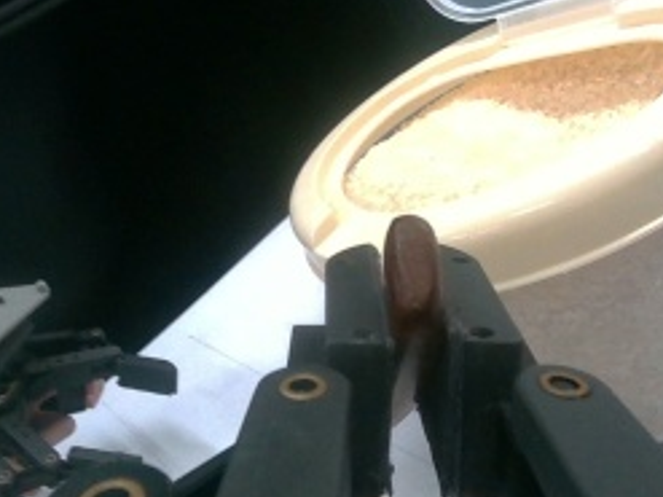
Input: Along the viewing direction, how far away is the container located at (610, 208)? Report lengths in inches.
Output: Its depth is about 6.4 inches.
Input: For point (535, 259) and the spoon located at (412, 275), whose distance to the camera is larger?
Output: My answer is point (535, 259).
Input: In terms of distance to the camera, which is greater: point (650, 181) or point (371, 52)?
Output: point (371, 52)
Input: Point (232, 194) is how far from the camera? Report lengths in inches.
Output: Point (232, 194) sits about 53.5 inches away.
Input: depth check: point (14, 100) beyond point (492, 178)? True or false?
Output: True.
Input: How far do you reckon the container located at (610, 208) is from the spoon located at (412, 275)? Report lengths in inches.
Output: Roughly 3.9 inches in a straight line.
Input: Q: distance between point (650, 181) and point (232, 194)? Report lengths in inches.
Output: About 49.0 inches apart.
